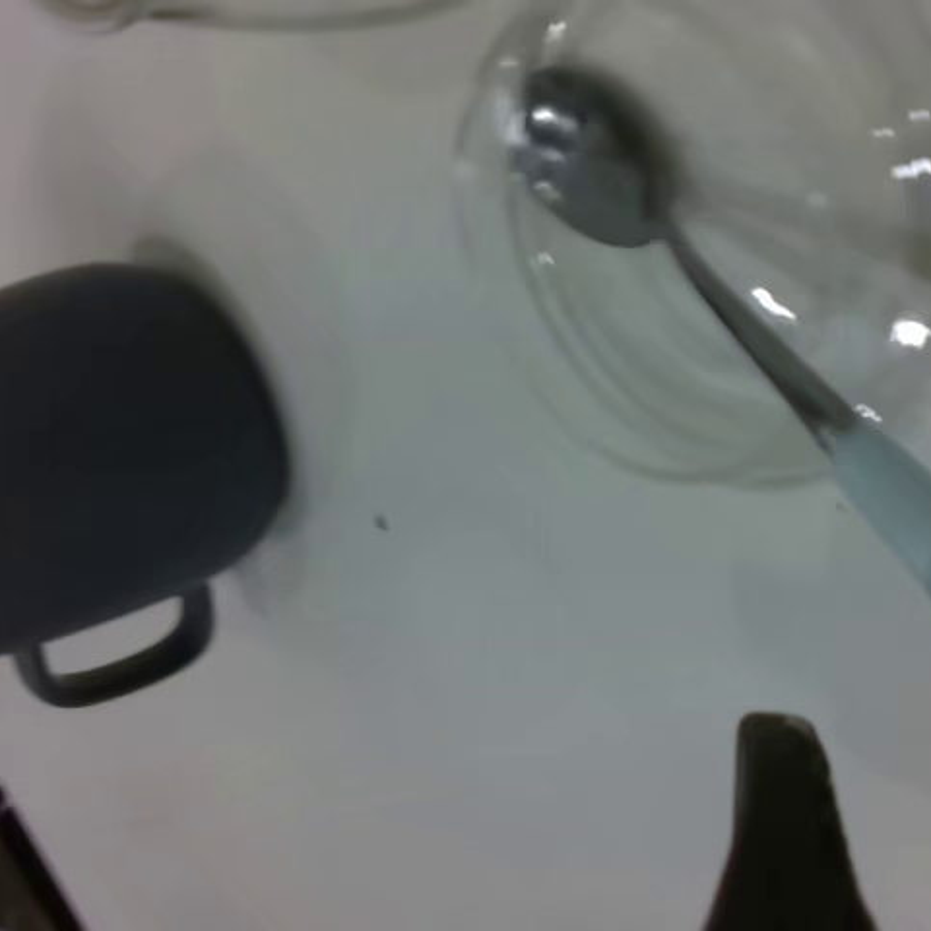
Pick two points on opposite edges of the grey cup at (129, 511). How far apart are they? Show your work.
Physical size ≈ 12.4 cm
Edges: (129, 266), (129, 693)
Size in pixels = 693 − 266 = 427 px
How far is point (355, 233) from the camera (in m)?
0.262
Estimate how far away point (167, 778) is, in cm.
53.1
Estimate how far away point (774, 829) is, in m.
0.100
